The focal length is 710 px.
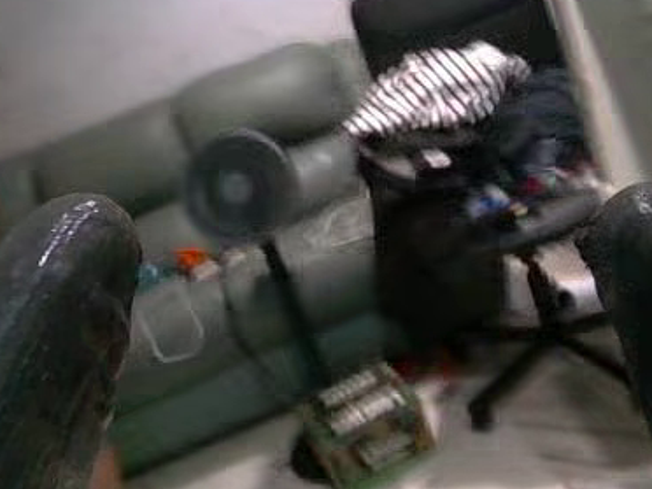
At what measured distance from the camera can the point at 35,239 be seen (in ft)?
0.275

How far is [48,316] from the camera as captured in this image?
7.2 centimetres

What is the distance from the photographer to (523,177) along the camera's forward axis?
1309 millimetres

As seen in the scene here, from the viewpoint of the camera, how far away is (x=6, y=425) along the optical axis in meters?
0.063

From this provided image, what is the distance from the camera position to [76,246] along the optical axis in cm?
8.4

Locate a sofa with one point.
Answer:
[170, 325]

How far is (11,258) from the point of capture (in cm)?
8.0

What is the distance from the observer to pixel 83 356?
7.9 cm

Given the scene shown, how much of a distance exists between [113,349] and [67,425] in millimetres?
15

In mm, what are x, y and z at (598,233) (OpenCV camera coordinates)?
(39, -2, 101)

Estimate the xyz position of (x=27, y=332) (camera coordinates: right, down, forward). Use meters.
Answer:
(-0.029, 0.008, 0.069)

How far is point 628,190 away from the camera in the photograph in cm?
9.5
